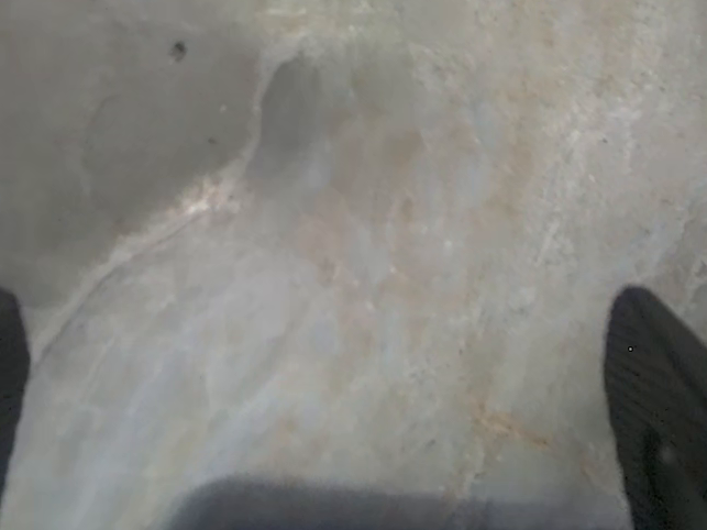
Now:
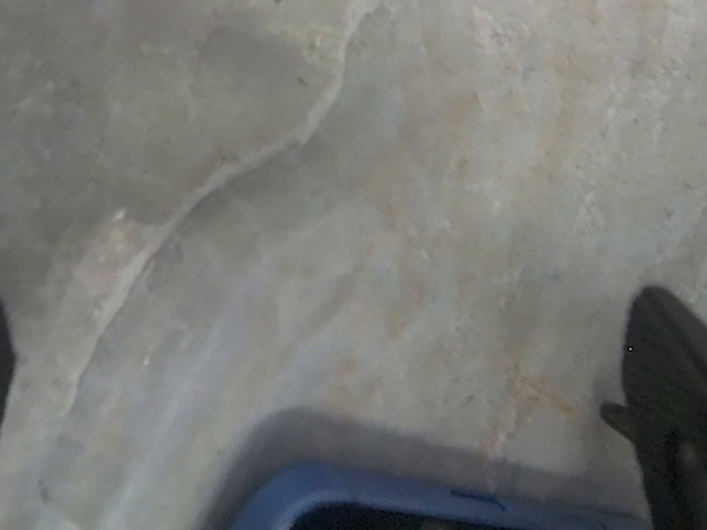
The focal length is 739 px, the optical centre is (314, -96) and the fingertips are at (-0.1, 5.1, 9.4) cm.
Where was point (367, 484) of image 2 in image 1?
out of view
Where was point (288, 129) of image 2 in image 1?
[200, 192]
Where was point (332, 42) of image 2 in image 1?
[245, 96]
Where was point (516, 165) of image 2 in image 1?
[468, 201]
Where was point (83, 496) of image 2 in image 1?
out of view
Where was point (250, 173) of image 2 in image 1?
[159, 243]
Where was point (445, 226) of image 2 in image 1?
[390, 273]
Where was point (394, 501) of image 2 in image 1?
out of view
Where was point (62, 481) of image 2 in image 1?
out of view
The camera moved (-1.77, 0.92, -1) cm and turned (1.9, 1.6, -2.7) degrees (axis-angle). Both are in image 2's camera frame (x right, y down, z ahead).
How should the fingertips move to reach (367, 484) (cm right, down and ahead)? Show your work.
Match in image 1: out of view, so can't triangulate
Depth: about 12.7 cm
Right of the camera: about 0.9 cm
Down from the camera: about 9.3 cm
Offset = (right, down, depth) - fingertips = (0.9, 9.3, 12.7) - (-0.1, 5.1, 9.4) = (1.0, 4.2, 3.3) cm
If I closed now, would that point be between the fingertips? no
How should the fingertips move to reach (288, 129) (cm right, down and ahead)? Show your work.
Match in image 1: (200, 192)
Lens distortion: small
Without the rotation = (200, 192) rotated by (-1.9, -1.6, 2.7) degrees = (163, 216)
Parallax in x = 163 - 288 = -125 px
Pixels from centre = 163 - 314 = -151 px
Depth = (focal length * move right - pixels from centre * move ahead) / parallax = (739 * (-1.77) - (-151) * (-1)) / (-125) = (-1308.03 - 151) / (-125) = -1459.03 / (-125) = 11.7 cm
Right of the camera: about -0.4 cm
Down from the camera: about 3.3 cm
Offset = (right, down, depth) - fingertips = (-0.4, 3.3, 11.7) - (-0.1, 5.1, 9.4) = (-0.3, -1.8, 2.3) cm
If I closed now, would that point be between the fingertips? no
